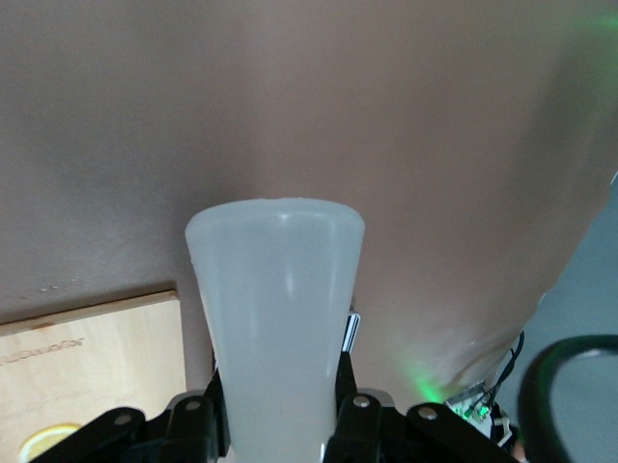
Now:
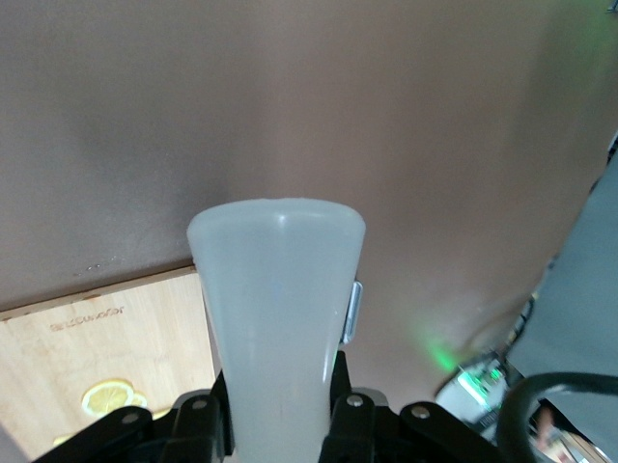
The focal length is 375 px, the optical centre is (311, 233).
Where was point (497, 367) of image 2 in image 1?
[485, 403]
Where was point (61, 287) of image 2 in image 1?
[3, 313]
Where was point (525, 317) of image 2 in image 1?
[514, 353]
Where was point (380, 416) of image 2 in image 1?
on the gripper
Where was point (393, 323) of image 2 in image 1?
[386, 357]
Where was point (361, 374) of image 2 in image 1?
hidden
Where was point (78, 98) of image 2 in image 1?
[42, 77]
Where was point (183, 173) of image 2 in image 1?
[170, 180]
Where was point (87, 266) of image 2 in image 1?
[40, 287]
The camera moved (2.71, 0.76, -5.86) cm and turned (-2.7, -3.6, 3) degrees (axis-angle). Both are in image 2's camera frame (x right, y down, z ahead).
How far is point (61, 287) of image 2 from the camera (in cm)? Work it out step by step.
In image 1: (3, 313)
Lens distortion: small
Without the rotation = (3, 313) rotated by (2.7, 3.6, -3) degrees = (47, 306)
Shift in y = 306 - 287 = 19 px
Pixels from centre = 306 - 233 = 73 px
Depth = (focal length × move down - pixels from centre × move ahead) / shift = (375 × 0.76 - 73 × (-5.86)) / 19 = (285 - (-427.78)) / 19 = 712.78 / 19 = 37.5 cm
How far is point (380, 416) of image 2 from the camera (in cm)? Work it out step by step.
In image 1: it moves with the camera, so can't triangulate
Estimated depth ≈ 11.4 cm
